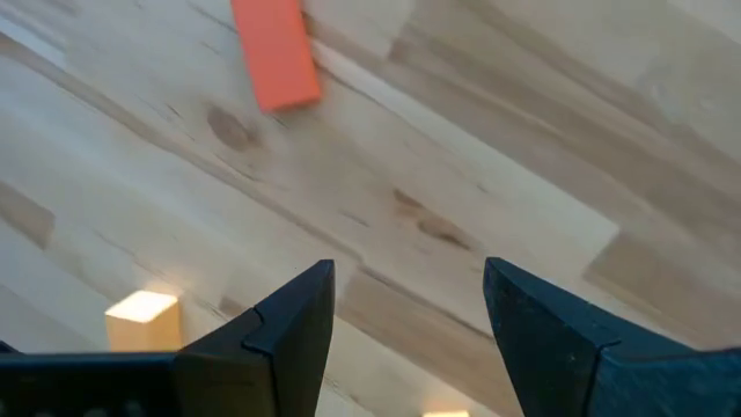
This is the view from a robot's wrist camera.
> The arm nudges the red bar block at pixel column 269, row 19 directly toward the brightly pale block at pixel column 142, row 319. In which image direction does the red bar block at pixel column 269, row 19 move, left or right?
left
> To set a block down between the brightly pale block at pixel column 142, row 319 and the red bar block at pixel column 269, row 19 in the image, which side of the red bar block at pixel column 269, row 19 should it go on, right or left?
left
